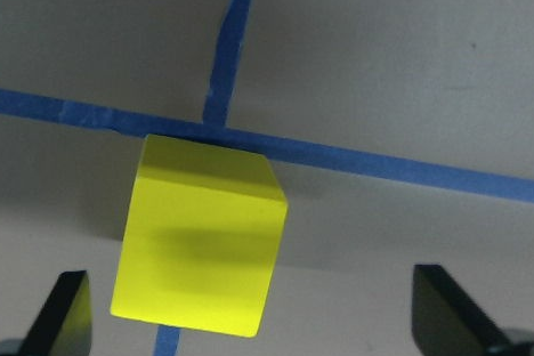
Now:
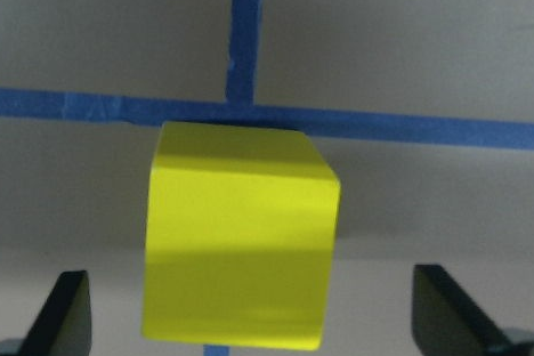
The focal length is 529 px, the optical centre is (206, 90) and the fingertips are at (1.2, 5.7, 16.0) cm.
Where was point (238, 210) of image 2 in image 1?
[203, 218]
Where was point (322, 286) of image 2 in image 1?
[263, 286]
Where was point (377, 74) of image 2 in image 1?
[332, 114]
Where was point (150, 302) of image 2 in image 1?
[120, 287]
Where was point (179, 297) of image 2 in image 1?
[146, 284]
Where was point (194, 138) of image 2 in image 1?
[172, 153]
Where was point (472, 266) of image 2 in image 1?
[393, 281]
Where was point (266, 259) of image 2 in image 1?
[221, 260]
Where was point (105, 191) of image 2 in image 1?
[89, 187]
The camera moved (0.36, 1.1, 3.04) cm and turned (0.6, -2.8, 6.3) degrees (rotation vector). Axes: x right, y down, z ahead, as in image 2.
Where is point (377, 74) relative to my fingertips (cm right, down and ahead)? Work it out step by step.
In image 1: (332, 114)
Lens distortion: small
With the camera's turn undone = (332, 114) rotated by (-0.6, 2.8, -6.3) degrees = (362, 104)
Parallax in y = 104 - 74 = 30 px
Pixels from centre = 104 - 90 = 14 px
Depth = (focal length * move down - pixels from centre * move ahead) / parallax = (529 * 1.1 - 14 * 3.04) / 30 = (581.9 - 42.56) / 30 = 539.34 / 30 = 18.0 cm
Right of the camera = (x - centre x) * depth / focal length = (377 - 206) * 18.0 / 529 = 5.8 cm
Down from the camera = (y - centre y) * depth / focal length = (74 - 90) * 18.0 / 529 = -0.5 cm
From the fingertips = (right, down, depth) - fingertips = (5.8, -0.5, 18.0) - (1.2, 5.7, 16.0) = (4.6, -6.2, 2.0) cm
Between the fingers? no
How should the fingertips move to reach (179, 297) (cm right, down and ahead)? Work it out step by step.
In image 1: (146, 284)
Lens distortion: small
With the camera's turn undone = (146, 284) rotated by (-0.6, 2.8, -6.3) degrees = (194, 294)
Parallax in x = 194 - 179 = 15 px
Pixels from centre = 194 - 206 = -12 px
Depth = (focal length * move right - pixels from centre * move ahead) / parallax = (529 * 0.36 - (-12) * 3.04) / 15 = (190.44 - (-36.48)) / 15 = 226.92 / 15 = 15.1 cm
Right of the camera = (x - centre x) * depth / focal length = (179 - 206) * 15.1 / 529 = -0.8 cm
Down from the camera = (y - centre y) * depth / focal length = (297 - 90) * 15.1 / 529 = 5.9 cm
From the fingertips = (right, down, depth) - fingertips = (-0.8, 5.9, 15.1) - (1.2, 5.7, 16.0) = (-2.0, 0.2, -0.9) cm
Between the fingers? yes
